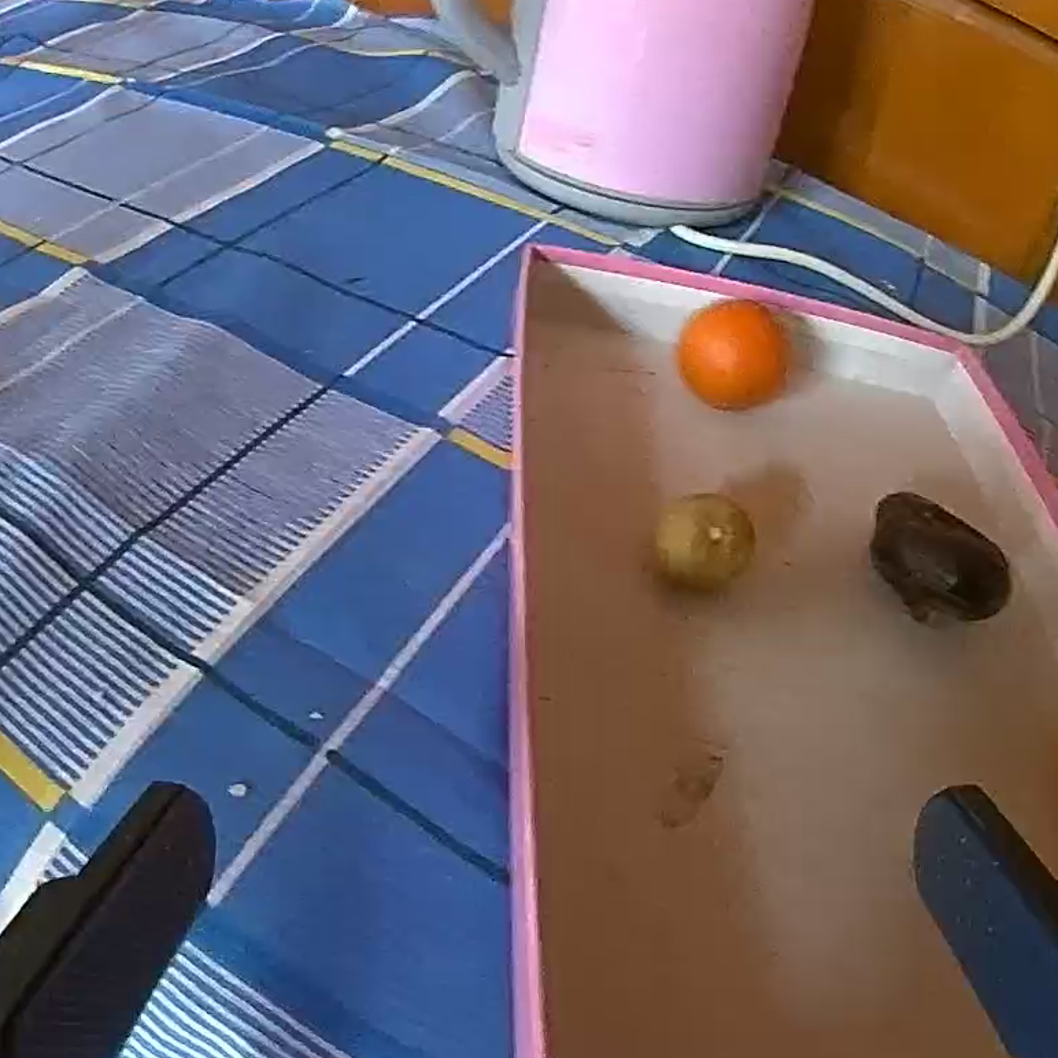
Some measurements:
**Using clock directions with 12 straight ahead, is the blue checked cloth near <62, 447> nearer 3 o'clock or 9 o'clock for someone in front of the camera facing it?
a. 3 o'clock
b. 9 o'clock**
a

**If someone blew on the small orange near <732, 354> from the side facing away from the middle of the photo, which way would it drift in the image, right or left?
a. left
b. right**
a

